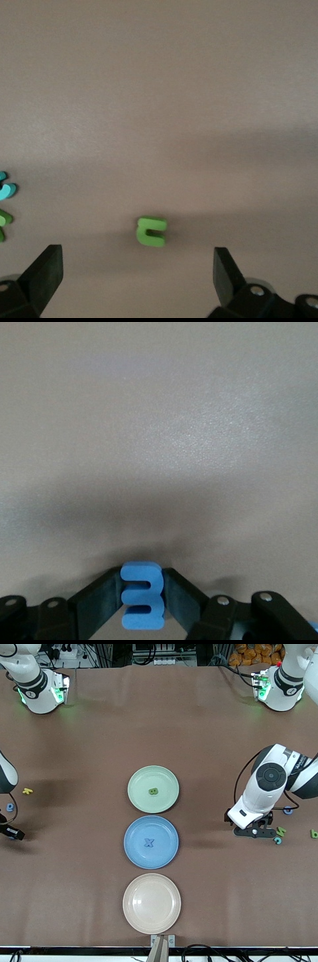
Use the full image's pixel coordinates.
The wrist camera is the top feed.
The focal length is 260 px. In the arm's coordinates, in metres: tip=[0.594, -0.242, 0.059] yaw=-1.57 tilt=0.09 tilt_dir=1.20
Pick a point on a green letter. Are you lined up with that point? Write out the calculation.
Green letter: pixel (151, 234)
Spot straight below the gripper: (148, 229)
Gap right in the image: about 0.003 m
Gap up in the image: about -0.006 m
Image right, in the arm's axes = (cos(yaw), sin(yaw)) = (cos(-1.57), sin(-1.57)) = (0.001, -1.000)
Image up, in the arm's axes = (-sin(yaw), cos(yaw)) = (1.000, 0.001)
Move = gap right * image right + gap up * image up = 0.003 * (0.001, -1.000) + (-0.006) * (1.000, 0.001) = (-0.006, -0.003) m
Goal = tip + move = (0.594, -0.242) + (-0.006, -0.003) = (0.588, -0.245) m
Distance to move = sqrt((-0.006)^2 + (-0.003)^2) = 0.007 m
Lined up (within 0.02 m)? 0.007 < 0.02, so yes
